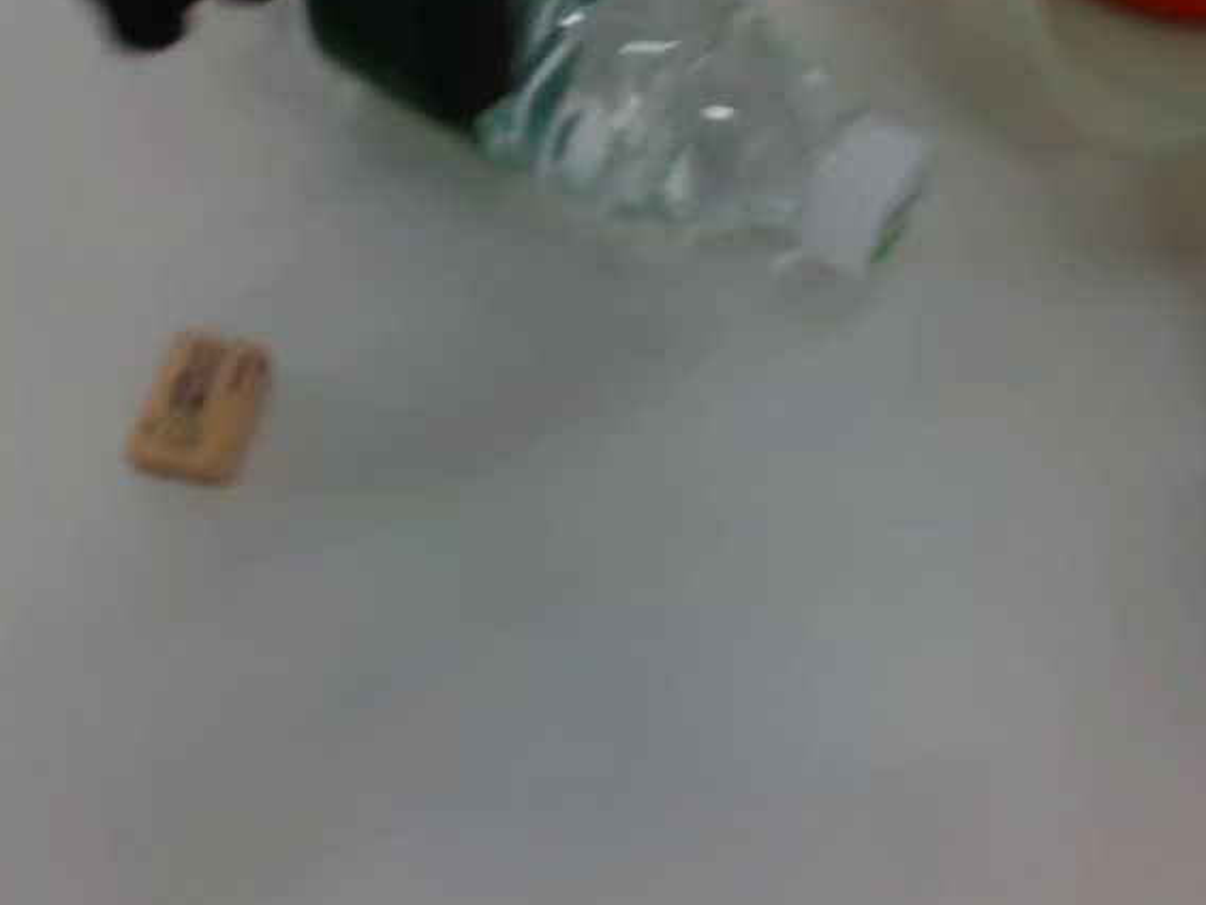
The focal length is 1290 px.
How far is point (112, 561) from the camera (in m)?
0.286
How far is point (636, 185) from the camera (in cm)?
30.4
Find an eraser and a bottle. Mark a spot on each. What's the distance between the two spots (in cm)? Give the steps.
Eraser: at (197, 405), depth ~ 29.2 cm
Bottle: at (661, 101), depth ~ 29.4 cm
Difference across the image ~ 12.5 cm
Depth difference = 29.4 - 29.2 = 0.2 cm
Distance = sqrt(difference across the image**2 + depth difference**2) = sqrt(12.5**2 + 0.2**2) = 12.5 cm
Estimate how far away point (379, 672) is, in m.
0.273
